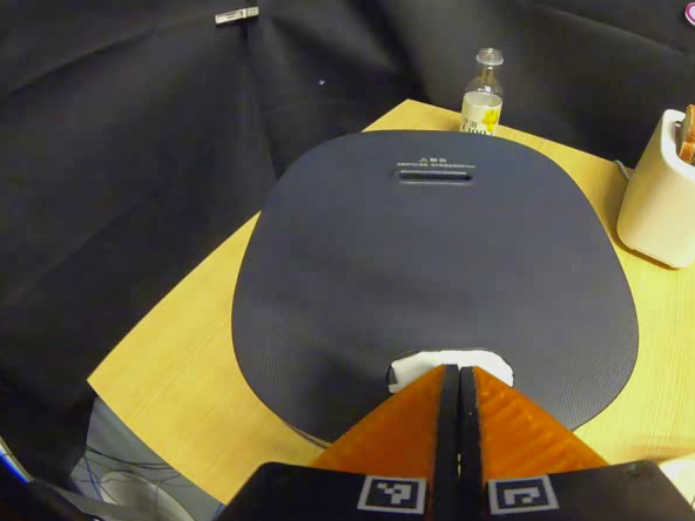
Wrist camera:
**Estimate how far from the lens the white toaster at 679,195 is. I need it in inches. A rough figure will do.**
Looks like 12 in.

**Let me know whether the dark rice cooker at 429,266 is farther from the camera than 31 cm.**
No.

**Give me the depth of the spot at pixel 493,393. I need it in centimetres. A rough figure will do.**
Looks like 12 cm.

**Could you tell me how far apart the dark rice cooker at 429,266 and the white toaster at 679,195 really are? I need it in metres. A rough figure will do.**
0.35 m or so.

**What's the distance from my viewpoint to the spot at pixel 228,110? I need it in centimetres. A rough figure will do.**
The spot at pixel 228,110 sits about 84 cm away.

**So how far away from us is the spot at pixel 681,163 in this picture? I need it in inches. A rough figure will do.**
It's 11 in away.

